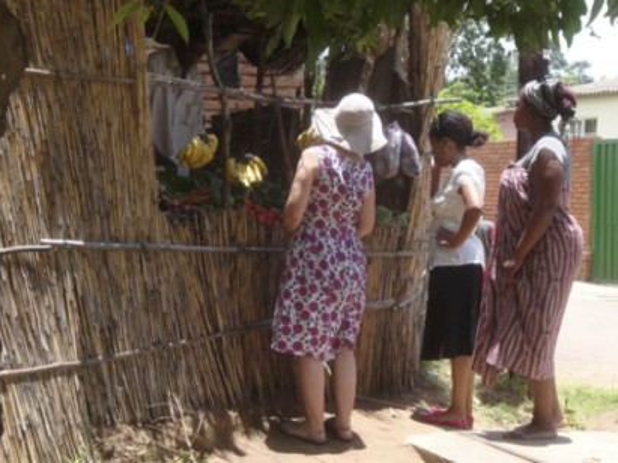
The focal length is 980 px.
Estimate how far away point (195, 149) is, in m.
5.418
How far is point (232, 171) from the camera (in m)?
5.227
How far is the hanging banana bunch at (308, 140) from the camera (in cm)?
577.3
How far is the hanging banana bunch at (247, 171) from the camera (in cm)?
528.1
